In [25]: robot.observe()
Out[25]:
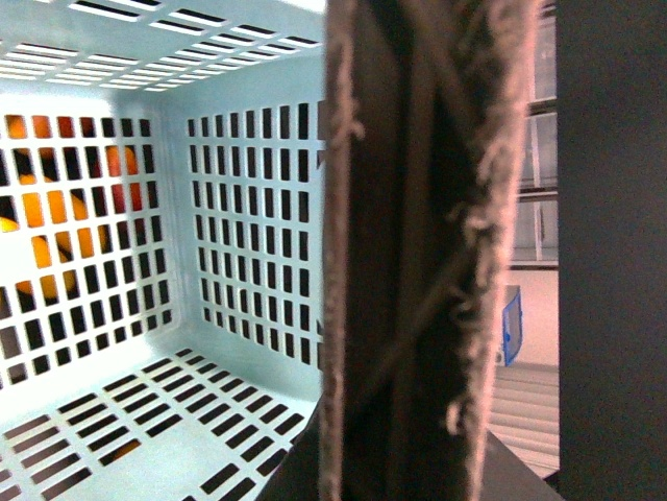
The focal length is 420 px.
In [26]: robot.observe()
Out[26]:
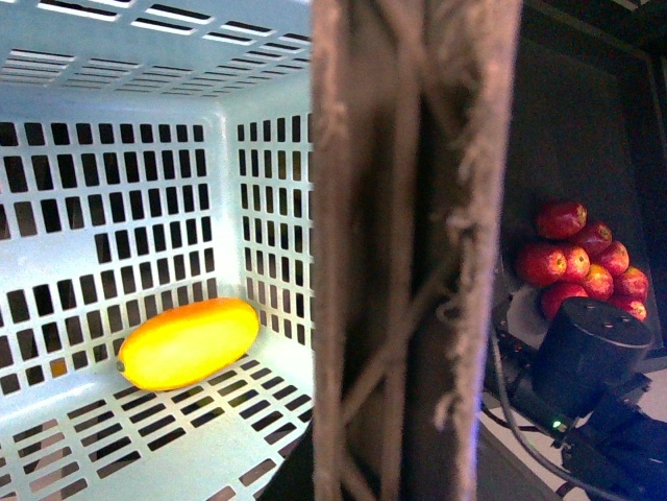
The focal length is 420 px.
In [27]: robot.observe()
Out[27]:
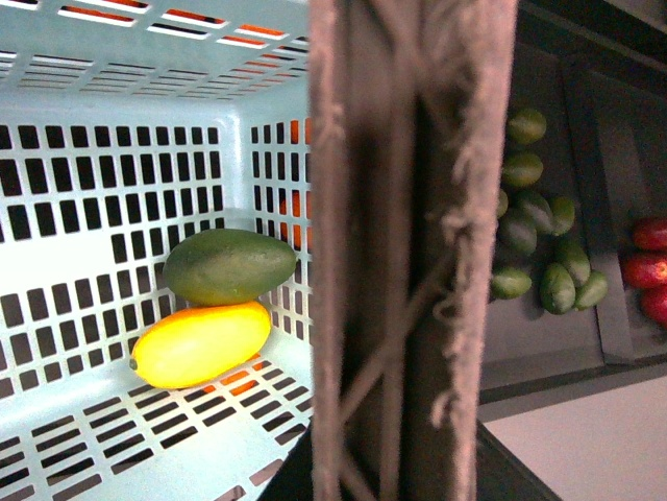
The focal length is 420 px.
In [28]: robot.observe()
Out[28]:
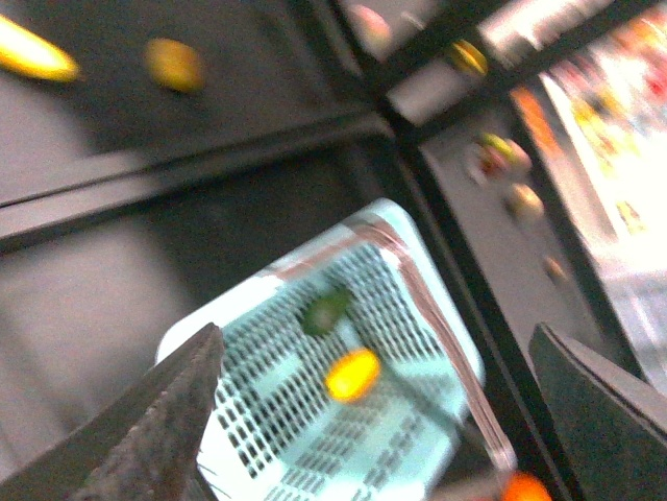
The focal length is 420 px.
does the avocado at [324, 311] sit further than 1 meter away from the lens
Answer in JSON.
{"value": false}
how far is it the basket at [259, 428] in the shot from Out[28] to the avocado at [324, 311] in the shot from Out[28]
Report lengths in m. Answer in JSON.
{"value_m": 0.193}
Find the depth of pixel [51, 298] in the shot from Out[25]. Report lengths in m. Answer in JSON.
{"value_m": 0.279}
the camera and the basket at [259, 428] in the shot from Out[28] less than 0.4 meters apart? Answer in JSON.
{"value": false}
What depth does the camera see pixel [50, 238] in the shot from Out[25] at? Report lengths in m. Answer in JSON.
{"value_m": 0.272}
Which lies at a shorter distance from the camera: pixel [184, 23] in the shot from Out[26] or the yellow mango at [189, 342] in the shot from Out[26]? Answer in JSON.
{"value": "pixel [184, 23] in the shot from Out[26]"}
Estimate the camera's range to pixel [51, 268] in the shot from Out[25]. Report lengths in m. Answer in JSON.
{"value_m": 0.276}
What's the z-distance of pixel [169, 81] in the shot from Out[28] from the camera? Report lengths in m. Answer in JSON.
{"value_m": 0.628}
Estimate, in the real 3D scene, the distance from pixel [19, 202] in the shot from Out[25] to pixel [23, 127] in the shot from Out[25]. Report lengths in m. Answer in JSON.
{"value_m": 0.045}
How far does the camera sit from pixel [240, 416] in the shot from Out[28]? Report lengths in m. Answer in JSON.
{"value_m": 0.572}
